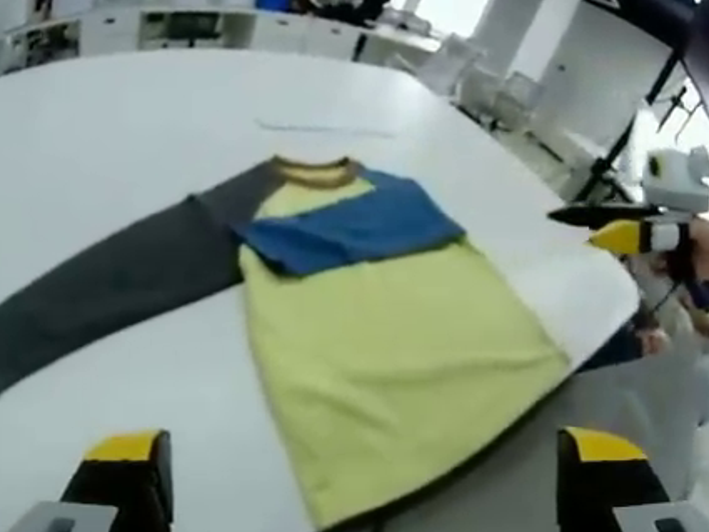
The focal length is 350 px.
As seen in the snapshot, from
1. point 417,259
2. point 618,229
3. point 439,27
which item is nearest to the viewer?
point 618,229

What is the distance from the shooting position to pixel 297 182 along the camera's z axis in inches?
18.73

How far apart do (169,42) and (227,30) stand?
1.967 feet

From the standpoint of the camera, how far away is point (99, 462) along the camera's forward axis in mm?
68

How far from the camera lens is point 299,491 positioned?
215 millimetres

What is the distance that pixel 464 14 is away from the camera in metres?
4.56

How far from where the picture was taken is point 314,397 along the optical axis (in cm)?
26.8

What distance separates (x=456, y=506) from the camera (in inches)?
9.72

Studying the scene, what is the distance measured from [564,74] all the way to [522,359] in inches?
208.47

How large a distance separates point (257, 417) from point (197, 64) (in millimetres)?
899

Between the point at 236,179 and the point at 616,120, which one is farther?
the point at 616,120

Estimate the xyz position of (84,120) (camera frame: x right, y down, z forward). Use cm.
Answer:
(-48.2, -26.7, 45.5)

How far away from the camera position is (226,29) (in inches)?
95.86

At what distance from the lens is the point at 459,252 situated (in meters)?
0.48

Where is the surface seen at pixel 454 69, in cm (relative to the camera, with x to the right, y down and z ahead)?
(73.9, -149.3, 229.9)

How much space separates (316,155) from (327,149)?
0.04 meters

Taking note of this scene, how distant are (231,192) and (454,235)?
30.7 cm

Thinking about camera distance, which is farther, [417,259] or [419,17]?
[419,17]

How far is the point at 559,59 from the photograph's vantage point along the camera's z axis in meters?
3.83

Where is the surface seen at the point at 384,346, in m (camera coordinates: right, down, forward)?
(0.029, 0.076, 0.331)

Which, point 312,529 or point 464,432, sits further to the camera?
point 464,432

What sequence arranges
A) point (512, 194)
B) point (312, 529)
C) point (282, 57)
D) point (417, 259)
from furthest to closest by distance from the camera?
point (282, 57) > point (512, 194) > point (417, 259) > point (312, 529)

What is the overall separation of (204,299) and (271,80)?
0.68m
